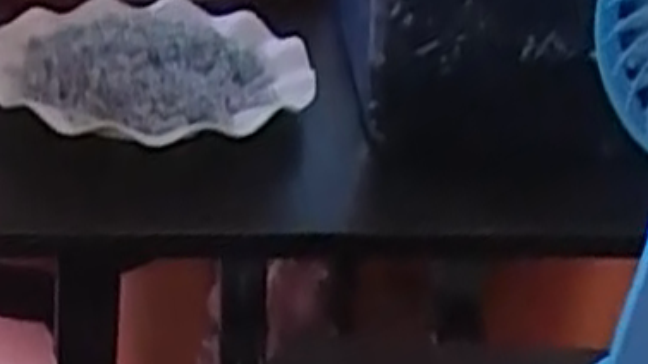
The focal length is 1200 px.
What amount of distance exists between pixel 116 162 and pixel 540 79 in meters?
0.228

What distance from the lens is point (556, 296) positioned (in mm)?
822

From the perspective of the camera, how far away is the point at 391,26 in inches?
26.74

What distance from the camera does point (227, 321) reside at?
710mm

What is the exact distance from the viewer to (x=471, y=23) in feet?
2.244

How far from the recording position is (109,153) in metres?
0.608

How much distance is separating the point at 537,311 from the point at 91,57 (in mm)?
354

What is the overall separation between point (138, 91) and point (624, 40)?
29.5 cm

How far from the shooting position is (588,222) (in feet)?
2.175

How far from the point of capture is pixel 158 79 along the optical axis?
2.105 ft

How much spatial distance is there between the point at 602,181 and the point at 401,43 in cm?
13.0

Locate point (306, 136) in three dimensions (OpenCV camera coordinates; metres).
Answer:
(-0.010, -0.025, 0.663)

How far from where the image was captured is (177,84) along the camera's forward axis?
2.124 feet

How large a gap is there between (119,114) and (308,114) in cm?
10.8

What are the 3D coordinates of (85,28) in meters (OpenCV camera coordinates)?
(-0.139, -0.091, 0.696)

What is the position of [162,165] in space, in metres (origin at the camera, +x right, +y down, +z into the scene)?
(-0.083, -0.009, 0.612)

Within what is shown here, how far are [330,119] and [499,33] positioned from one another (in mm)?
101

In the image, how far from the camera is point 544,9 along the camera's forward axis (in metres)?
0.657
